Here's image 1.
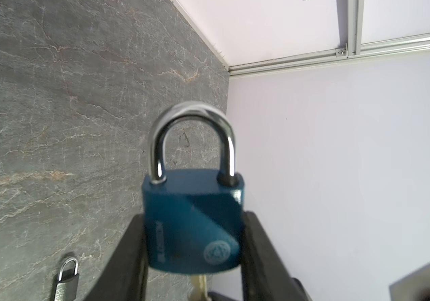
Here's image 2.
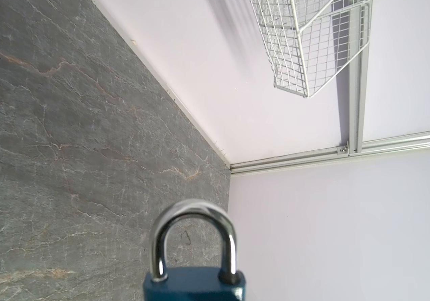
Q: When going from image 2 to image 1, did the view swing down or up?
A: down
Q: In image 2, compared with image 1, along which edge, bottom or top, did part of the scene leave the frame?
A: bottom
